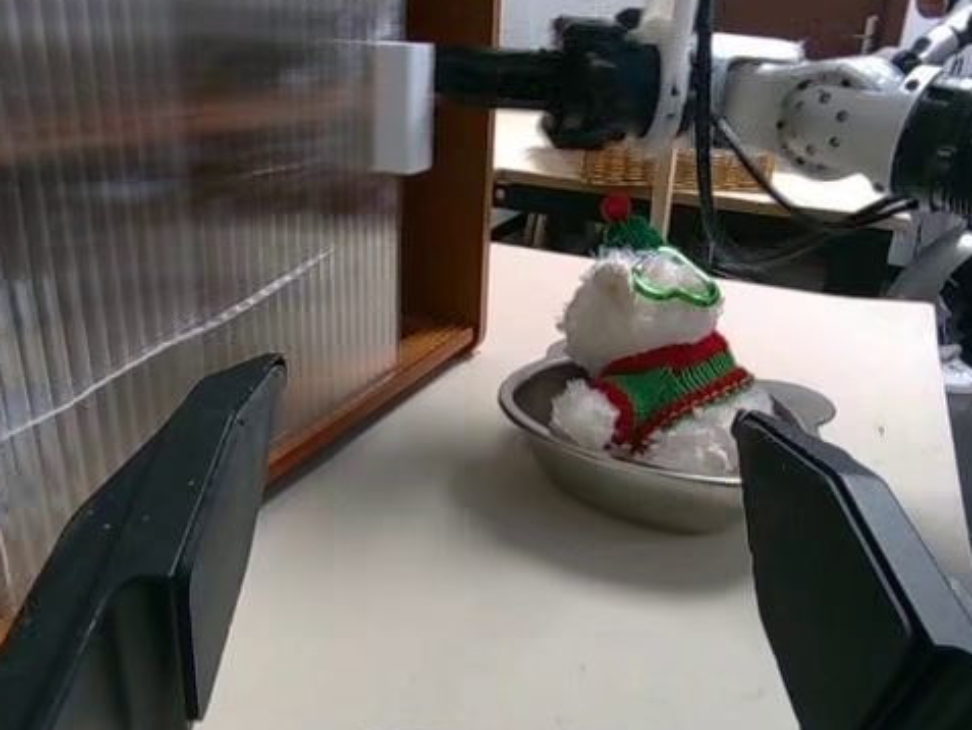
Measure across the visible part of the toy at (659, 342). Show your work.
Actual span ≈ 8.7 cm
Opposite edges: (568, 308), (753, 378)
Apparent span = √((753 − 568)² + (378 − 308)²) = 198 px
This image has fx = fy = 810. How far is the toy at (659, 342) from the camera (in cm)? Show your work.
Depth = focal length × actual span ÷ apparent span = 810 × 8.7 ÷ 198 = 35.6 cm
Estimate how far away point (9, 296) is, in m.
0.230
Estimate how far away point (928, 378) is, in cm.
50.7
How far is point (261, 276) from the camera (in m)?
0.322
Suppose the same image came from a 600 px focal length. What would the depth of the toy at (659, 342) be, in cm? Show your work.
Depth = focal length × actual span ÷ apparent span = 600 × 8.7 ÷ 198 = 26.4 cm
